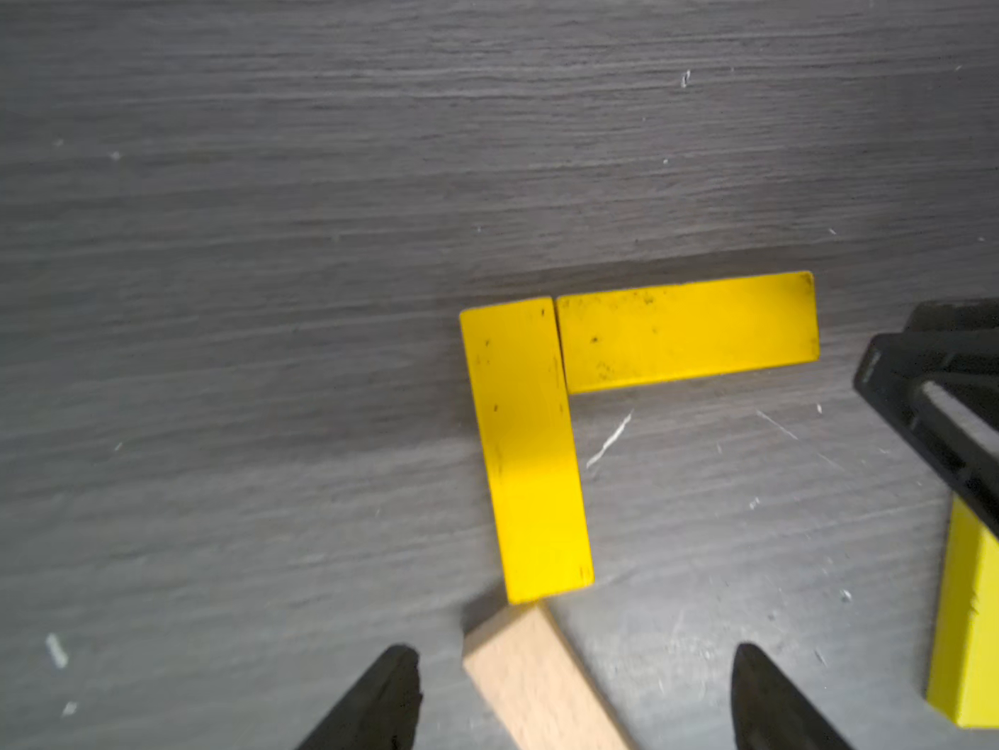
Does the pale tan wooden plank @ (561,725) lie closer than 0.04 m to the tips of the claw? no
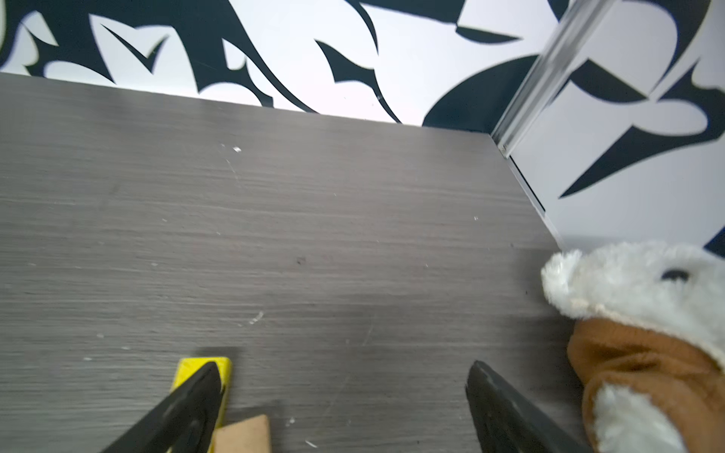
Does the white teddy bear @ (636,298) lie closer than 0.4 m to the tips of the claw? yes
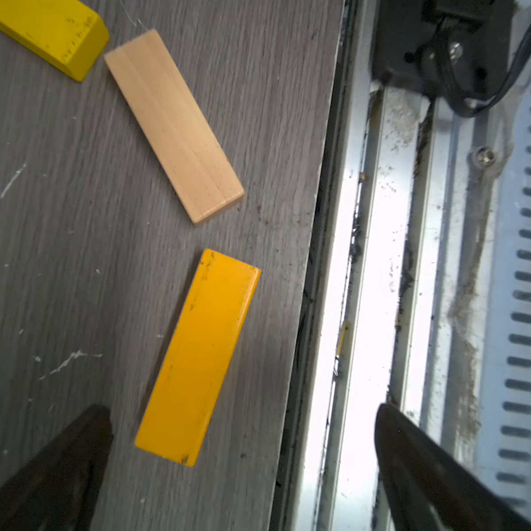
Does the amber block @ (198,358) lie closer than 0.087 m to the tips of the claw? yes
